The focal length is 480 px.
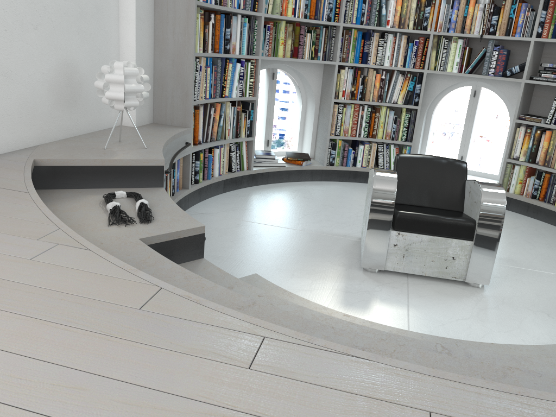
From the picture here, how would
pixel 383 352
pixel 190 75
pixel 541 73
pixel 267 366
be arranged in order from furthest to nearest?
1. pixel 541 73
2. pixel 190 75
3. pixel 383 352
4. pixel 267 366

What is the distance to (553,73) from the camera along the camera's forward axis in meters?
4.44

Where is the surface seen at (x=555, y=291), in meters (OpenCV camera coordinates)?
(1.83, 0.64, 3.18)

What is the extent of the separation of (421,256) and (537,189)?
2275 mm

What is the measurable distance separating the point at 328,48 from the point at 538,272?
2898 millimetres

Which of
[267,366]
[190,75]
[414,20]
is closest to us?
[267,366]

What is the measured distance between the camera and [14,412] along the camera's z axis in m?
0.90

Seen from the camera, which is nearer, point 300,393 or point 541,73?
point 300,393

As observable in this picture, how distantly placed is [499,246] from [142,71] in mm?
3019

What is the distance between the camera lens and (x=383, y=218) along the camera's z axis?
3.08 m

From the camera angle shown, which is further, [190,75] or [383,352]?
[190,75]

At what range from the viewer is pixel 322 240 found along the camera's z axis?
3670 millimetres

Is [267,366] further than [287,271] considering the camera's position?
No

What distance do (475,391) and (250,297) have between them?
115cm

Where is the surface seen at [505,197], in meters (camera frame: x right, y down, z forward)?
(1.41, 0.02, 2.99)

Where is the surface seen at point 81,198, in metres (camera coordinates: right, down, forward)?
(-1.05, 0.02, 2.57)

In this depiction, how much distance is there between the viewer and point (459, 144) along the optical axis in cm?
2834

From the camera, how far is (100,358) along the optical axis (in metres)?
1.07

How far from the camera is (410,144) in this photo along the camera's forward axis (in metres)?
5.23

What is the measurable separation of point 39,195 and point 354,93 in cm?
347

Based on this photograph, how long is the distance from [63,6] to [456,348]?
2857 millimetres

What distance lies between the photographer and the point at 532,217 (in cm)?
469

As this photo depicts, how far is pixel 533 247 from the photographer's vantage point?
12.9 ft
